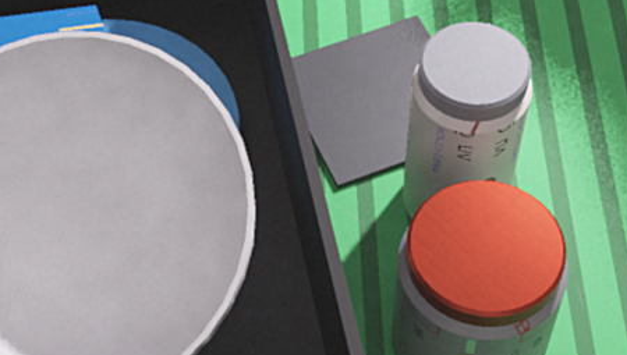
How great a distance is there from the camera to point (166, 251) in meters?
0.703

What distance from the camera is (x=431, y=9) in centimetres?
89.5

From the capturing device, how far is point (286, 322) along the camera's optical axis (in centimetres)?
75.9

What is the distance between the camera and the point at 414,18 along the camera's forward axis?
2.897 ft

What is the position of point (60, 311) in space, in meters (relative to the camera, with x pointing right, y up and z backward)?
(-0.137, -0.072, -0.700)

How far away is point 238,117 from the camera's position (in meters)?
0.841

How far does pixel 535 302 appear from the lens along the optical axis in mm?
643

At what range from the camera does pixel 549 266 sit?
25.71 inches

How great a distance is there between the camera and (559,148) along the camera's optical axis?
0.829 meters

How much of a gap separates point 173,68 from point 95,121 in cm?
7.4

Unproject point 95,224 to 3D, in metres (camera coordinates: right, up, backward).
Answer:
(-0.120, -0.026, -0.712)
